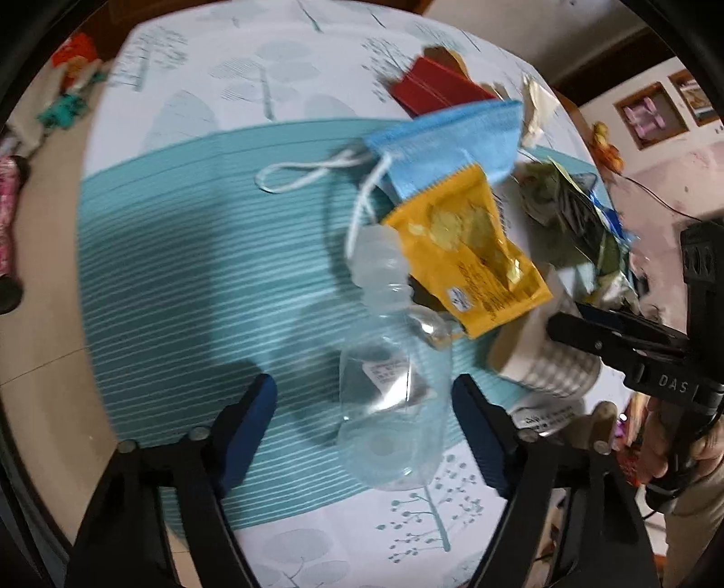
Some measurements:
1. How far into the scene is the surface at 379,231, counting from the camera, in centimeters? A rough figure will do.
~14 cm
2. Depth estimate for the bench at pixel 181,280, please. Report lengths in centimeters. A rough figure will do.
~12 cm
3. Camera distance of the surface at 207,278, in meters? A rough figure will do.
~0.12 m
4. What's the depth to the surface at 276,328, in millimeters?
~133 mm
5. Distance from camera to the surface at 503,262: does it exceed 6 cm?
Yes
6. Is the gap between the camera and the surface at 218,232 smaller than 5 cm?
No
